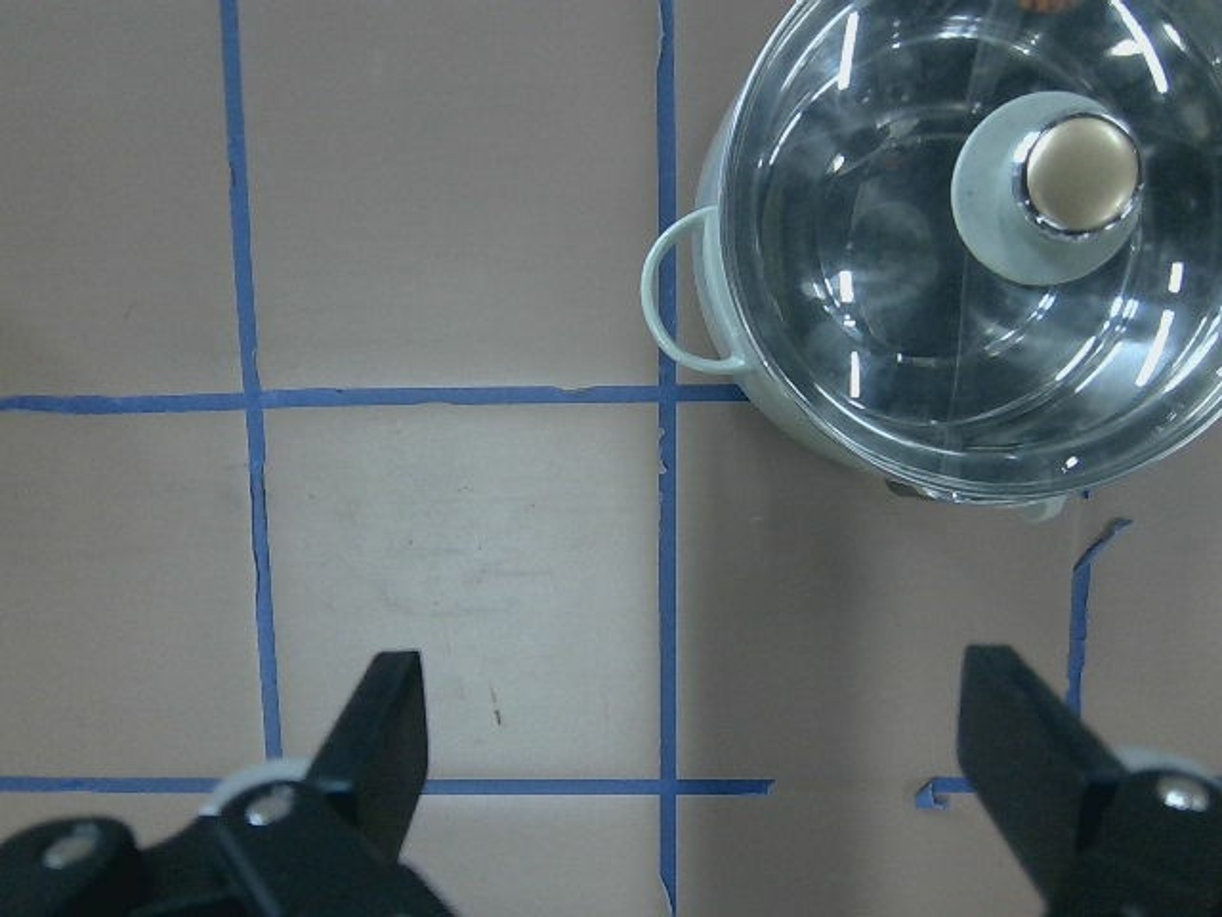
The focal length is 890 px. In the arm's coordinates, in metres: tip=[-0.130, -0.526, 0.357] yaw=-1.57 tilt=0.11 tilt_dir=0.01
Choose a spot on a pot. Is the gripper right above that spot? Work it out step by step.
Pot: at (1003, 237)
Where the gripper would land: (662, 462)
Gap right in the picture ~ 0.122 m
Gap up in the picture ~ 0.098 m
Picture right, in the arm's axes = (cos(yaw), sin(yaw)) = (cos(-1.57), sin(-1.57)) = (0.001, -1.000)
Picture up, in the arm's axes = (-sin(yaw), cos(yaw)) = (1.000, 0.001)
Move = gap right * picture right + gap up * picture up = 0.122 * (0.001, -1.000) + 0.098 * (1.000, 0.001) = (0.098, -0.122) m
Target = tip + move = (-0.130, -0.526) + (0.098, -0.122) = (-0.032, -0.648) m
Length of the move = sqrt(0.098**2 + (-0.122)**2) = 0.156 m
Lined up (within 0.02 m)? 0.156 >= 0.02, so no
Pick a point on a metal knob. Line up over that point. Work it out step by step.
Metal knob: at (1083, 163)
Where the gripper would land: (662, 462)
Gap right in the picture ~ 0.140 m
Gap up in the picture ~ 0.120 m
Picture right, in the arm's axes = (cos(yaw), sin(yaw)) = (cos(-1.57), sin(-1.57)) = (0.001, -1.000)
Picture up, in the arm's axes = (-sin(yaw), cos(yaw)) = (1.000, 0.001)
Move = gap right * picture right + gap up * picture up = 0.140 * (0.001, -1.000) + 0.120 * (1.000, 0.001) = (0.120, -0.140) m
Target = tip + move = (-0.130, -0.526) + (0.120, -0.140) = (-0.010, -0.666) m
Length of the move = sqrt(0.120**2 + (-0.140)**2) = 0.184 m
Lined up before moving (within 0.02 m)? 0.184 >= 0.02, so no
